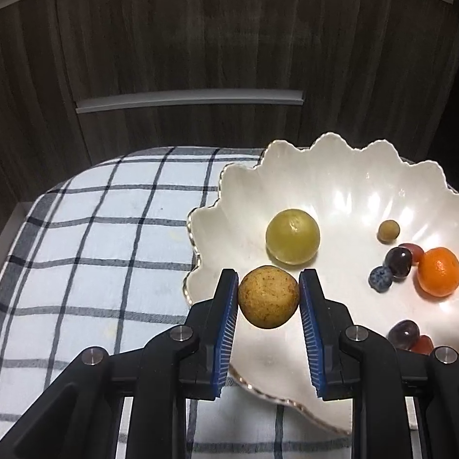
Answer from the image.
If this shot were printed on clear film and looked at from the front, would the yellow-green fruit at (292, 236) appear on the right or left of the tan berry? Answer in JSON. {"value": "left"}
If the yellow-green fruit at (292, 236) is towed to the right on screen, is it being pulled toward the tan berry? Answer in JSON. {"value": "yes"}
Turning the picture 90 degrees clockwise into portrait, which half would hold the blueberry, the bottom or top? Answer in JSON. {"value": "bottom"}
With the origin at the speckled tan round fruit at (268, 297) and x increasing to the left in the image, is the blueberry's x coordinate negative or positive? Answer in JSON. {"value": "negative"}
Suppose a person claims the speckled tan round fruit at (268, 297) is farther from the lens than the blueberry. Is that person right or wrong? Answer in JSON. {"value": "wrong"}
